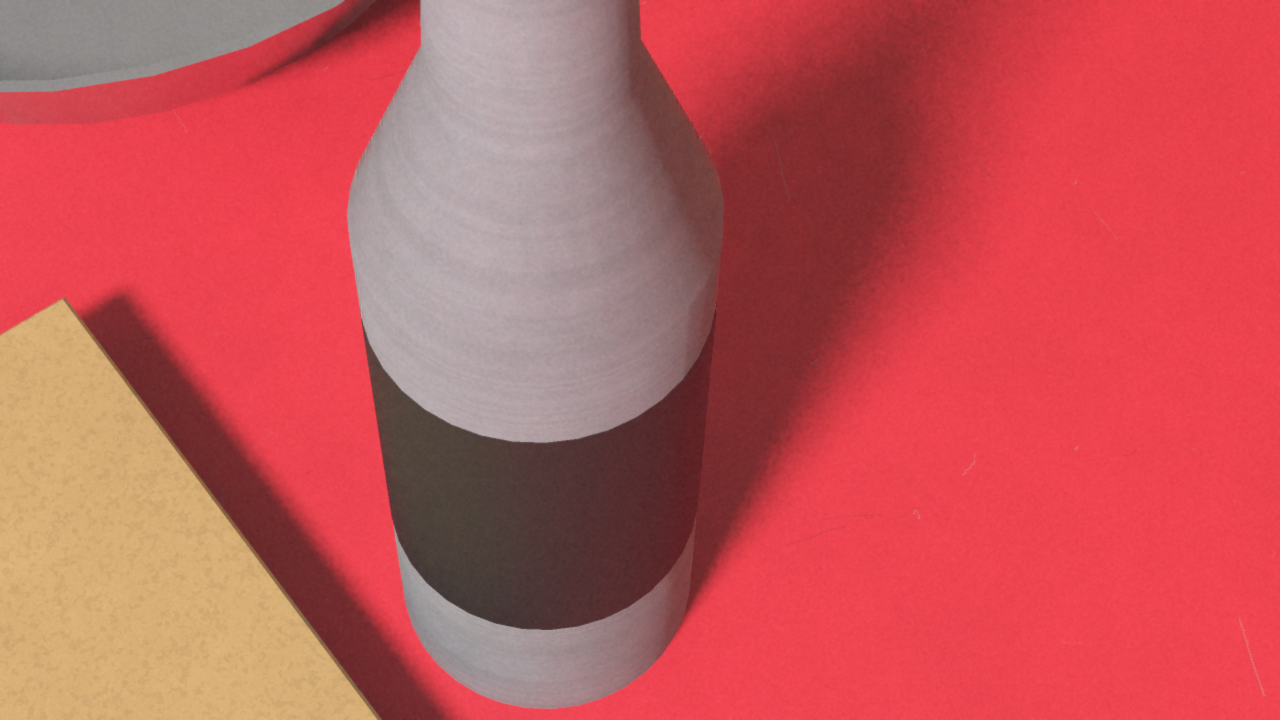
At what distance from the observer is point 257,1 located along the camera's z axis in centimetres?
57.1

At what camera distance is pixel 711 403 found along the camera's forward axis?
1.718 ft

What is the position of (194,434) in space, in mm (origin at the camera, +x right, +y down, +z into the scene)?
(-96, 16, 517)

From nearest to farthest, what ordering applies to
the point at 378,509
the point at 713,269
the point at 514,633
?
the point at 713,269, the point at 514,633, the point at 378,509

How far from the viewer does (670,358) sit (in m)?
0.383

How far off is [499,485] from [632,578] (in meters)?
0.052

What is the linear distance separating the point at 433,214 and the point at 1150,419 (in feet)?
0.733

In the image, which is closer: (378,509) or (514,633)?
(514,633)

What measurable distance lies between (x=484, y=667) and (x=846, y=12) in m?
0.195

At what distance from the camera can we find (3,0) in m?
0.570

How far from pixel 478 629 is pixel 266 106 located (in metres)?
0.160

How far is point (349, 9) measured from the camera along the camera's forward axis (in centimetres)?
54.3

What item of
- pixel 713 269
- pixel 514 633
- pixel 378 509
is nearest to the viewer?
pixel 713 269

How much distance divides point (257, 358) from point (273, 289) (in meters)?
0.018

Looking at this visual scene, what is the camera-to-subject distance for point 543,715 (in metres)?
0.487

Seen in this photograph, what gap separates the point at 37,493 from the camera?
48.5cm

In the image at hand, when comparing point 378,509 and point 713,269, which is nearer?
point 713,269

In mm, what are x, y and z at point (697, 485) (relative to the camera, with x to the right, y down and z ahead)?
(11, 23, 450)

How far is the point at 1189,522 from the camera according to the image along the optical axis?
51.2 centimetres

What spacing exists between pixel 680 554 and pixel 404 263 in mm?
118

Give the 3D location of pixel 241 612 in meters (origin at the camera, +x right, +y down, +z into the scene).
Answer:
(-0.078, 0.050, 0.473)

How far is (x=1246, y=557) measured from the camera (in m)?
0.508

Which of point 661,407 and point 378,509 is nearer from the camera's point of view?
point 661,407
